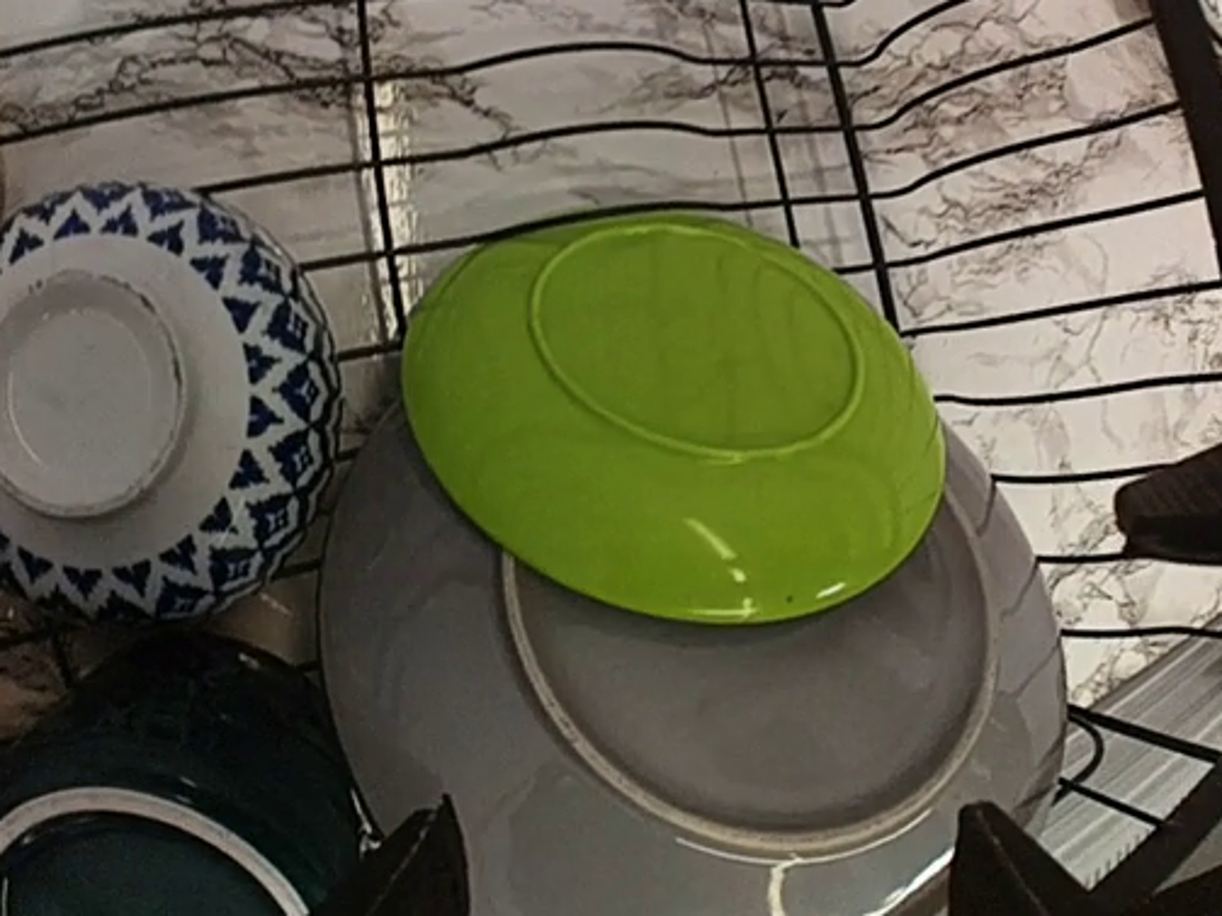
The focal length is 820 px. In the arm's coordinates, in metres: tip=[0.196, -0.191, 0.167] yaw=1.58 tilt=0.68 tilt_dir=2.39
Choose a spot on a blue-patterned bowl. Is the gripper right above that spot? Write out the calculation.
Blue-patterned bowl: pixel (129, 397)
Spot straight below the gripper: (533, 709)
Offset right in the image: about -0.079 m
Offset up in the image: about 0.064 m
Image right, in the arm's axes = (cos(yaw), sin(yaw)) = (cos(1.58), sin(1.58)) = (-0.009, 1.000)
Image up, in the arm's axes = (-sin(yaw), cos(yaw)) = (-1.000, -0.009)
Move = offset right * image right + offset up * image up = -0.079 * (-0.009, 1.000) + 0.064 * (-1.000, -0.009) = (-0.063, -0.080) m
New position = tip + move = (0.196, -0.191) + (-0.063, -0.080) = (0.133, -0.271) m
Distance to move = sqrt((-0.063)^2 + (-0.080)^2) = 0.102 m
Lined up (within 0.02 m)? 0.102 >= 0.02, so no
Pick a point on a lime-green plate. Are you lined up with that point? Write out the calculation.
Lime-green plate: pixel (686, 423)
Spot straight below the gripper: (533, 709)
Offset right in the image: about 0.041 m
Offset up in the image: about 0.059 m
Image right, in the arm's axes = (cos(yaw), sin(yaw)) = (cos(1.58), sin(1.58)) = (-0.009, 1.000)
Image up, in the arm's axes = (-sin(yaw), cos(yaw)) = (-1.000, -0.009)
Move = offset right * image right + offset up * image up = 0.041 * (-0.009, 1.000) + 0.059 * (-1.000, -0.009) = (-0.059, 0.040) m
New position = tip + move = (0.196, -0.191) + (-0.059, 0.040) = (0.137, -0.151) m
Distance to move = sqrt((-0.059)^2 + 0.040^2) = 0.071 m
Lined up (within 0.02 m)? 0.071 >= 0.02, so no
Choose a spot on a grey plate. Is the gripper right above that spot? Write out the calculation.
Grey plate: pixel (696, 805)
Spot straight below the gripper: (533, 709)
Offset right in the image: about 0.029 m
Offset up in the image: about -0.020 m
Image right, in the arm's axes = (cos(yaw), sin(yaw)) = (cos(1.58), sin(1.58)) = (-0.009, 1.000)
Image up, in the arm's axes = (-sin(yaw), cos(yaw)) = (-1.000, -0.009)
Move = offset right * image right + offset up * image up = 0.029 * (-0.009, 1.000) + (-0.020) * (-1.000, -0.009) = (0.020, 0.029) m
New position = tip + move = (0.196, -0.191) + (0.020, 0.029) = (0.216, -0.162) m
Distance to move = sqrt(0.020^2 + 0.029^2) = 0.035 m
Lined up (within 0.02 m)? 0.035 >= 0.02, so no
